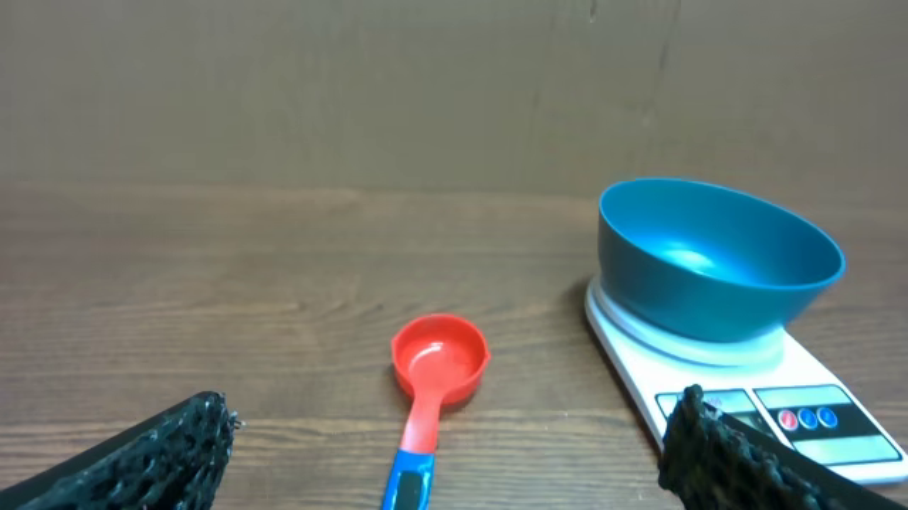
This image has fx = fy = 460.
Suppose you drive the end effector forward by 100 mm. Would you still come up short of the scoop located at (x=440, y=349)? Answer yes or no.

yes

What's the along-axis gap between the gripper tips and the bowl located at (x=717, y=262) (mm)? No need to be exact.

approximately 293 mm

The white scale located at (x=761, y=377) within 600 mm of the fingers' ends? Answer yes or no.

yes

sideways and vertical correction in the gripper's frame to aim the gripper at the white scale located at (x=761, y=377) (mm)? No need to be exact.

216 mm right / 146 mm down

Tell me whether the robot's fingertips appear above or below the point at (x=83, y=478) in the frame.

above

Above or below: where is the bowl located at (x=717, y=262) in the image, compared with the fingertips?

above

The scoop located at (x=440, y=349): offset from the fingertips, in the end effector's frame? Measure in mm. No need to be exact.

11 mm left / 140 mm down / 206 mm forward

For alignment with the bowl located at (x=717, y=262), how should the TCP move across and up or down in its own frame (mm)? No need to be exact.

232 mm right / 112 mm down

